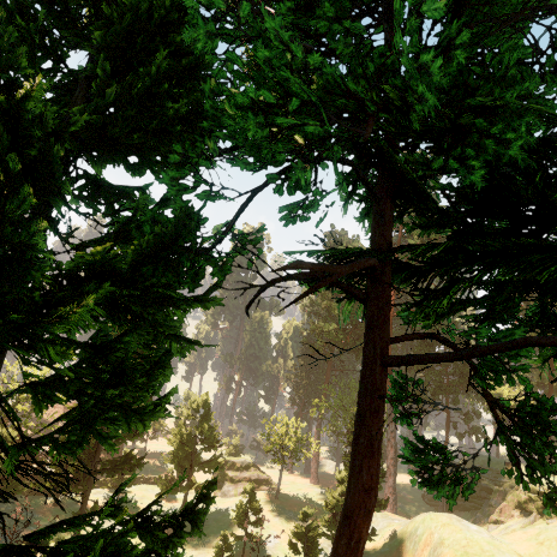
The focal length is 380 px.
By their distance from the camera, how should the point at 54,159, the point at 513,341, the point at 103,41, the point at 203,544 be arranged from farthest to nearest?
the point at 203,544
the point at 103,41
the point at 54,159
the point at 513,341

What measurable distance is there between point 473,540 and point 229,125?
40.5 metres

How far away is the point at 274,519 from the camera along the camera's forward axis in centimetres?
4341

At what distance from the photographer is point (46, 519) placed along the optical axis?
36831mm

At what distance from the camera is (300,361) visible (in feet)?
230

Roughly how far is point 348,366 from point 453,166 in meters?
65.3

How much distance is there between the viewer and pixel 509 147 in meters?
4.88

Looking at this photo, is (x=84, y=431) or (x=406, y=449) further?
(x=406, y=449)

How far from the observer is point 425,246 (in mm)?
7207

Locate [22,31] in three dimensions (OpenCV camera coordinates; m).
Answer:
(-4.26, -4.10, 6.23)

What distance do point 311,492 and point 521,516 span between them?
26.1 metres

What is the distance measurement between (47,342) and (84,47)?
732 centimetres

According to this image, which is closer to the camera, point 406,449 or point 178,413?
point 406,449

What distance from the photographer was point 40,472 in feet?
21.3

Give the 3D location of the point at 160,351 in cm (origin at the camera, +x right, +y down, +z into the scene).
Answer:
(-270, 165, 868)

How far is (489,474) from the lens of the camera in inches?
2010

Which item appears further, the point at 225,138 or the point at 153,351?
the point at 153,351

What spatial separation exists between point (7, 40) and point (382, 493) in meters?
70.3

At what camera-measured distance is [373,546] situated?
40783 mm

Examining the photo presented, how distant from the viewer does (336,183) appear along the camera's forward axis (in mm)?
10203

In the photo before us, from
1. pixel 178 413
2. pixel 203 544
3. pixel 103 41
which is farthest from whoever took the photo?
pixel 178 413

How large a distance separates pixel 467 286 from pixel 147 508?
7027 millimetres

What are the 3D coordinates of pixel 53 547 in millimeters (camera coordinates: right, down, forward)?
(-3535, 4225, 5926)
